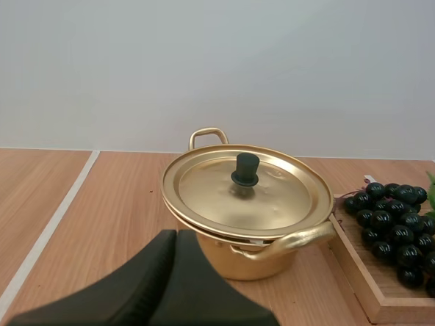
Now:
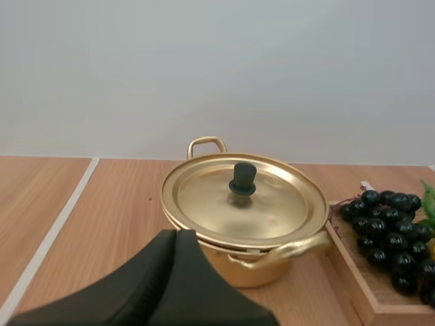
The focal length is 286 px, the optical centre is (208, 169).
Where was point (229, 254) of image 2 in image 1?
[231, 245]
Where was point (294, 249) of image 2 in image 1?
[298, 239]
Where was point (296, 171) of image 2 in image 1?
[300, 163]
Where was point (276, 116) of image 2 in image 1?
[279, 108]
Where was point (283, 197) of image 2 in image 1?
[287, 188]
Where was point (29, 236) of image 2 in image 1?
[28, 227]
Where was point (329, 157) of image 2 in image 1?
[332, 150]
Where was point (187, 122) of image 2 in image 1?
[189, 114]
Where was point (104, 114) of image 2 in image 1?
[105, 106]
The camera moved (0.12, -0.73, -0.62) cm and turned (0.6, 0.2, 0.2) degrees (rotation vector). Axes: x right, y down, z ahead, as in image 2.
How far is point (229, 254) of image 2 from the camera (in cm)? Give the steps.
Match in image 1: (231, 245)
Lens distortion: small
Without the rotation = (231, 245) rotated by (-0.6, -0.2, -0.2) degrees = (230, 248)
Shift in y = 248 - 254 = -6 px, too small to triangulate
Estimated depth ~ 24.2 cm
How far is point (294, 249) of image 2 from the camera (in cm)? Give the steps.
Match in image 1: (298, 239)
Lens distortion: small
Without the rotation = (298, 239) rotated by (-0.6, -0.2, -0.2) degrees = (297, 242)
Shift in y = 242 - 249 = -7 px, too small to triangulate
Estimated depth ~ 23.0 cm
